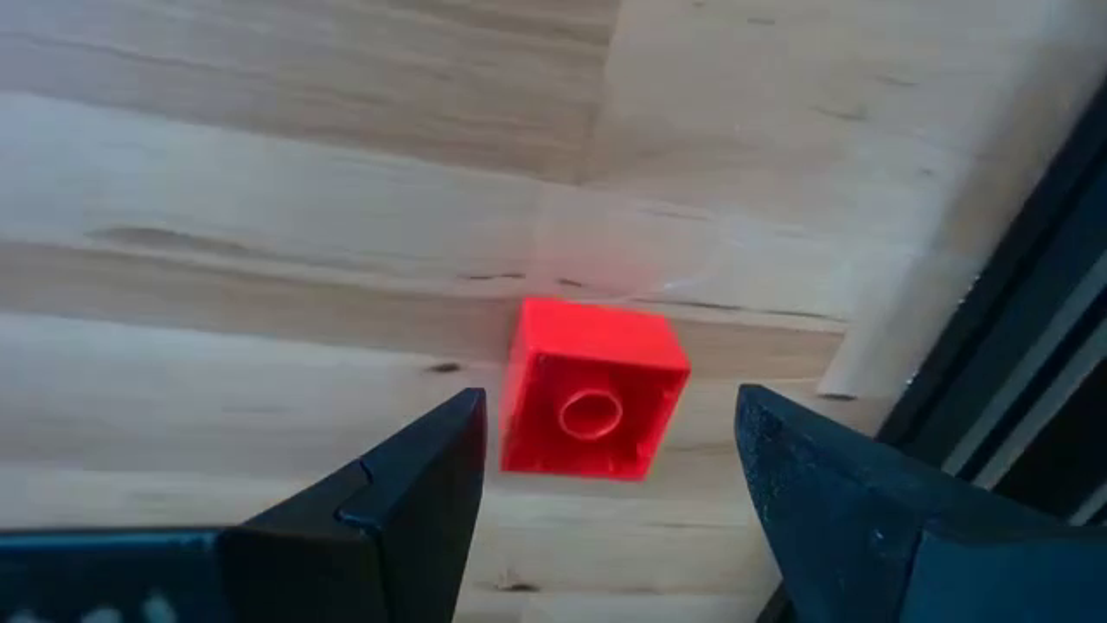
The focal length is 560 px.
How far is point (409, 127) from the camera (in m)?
0.104
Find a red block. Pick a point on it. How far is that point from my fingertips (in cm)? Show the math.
Where the fingertips would meet: at (617, 409), depth ≈ 10.9 cm
Red block: at (597, 369), depth ≈ 10.9 cm
Ahead = object depth − fingertip depth = 10.9 − 10.9 = 0.0 cm
Right of the fingertips ≈ -0.4 cm
Down from the fingertips ≈ -0.8 cm
Total distance = √(ahead² + right² + down²) = √(0.0² + (-0.4)² + (-0.8)²) = 0.9 cm
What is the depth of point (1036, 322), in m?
0.126
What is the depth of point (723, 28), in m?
0.102
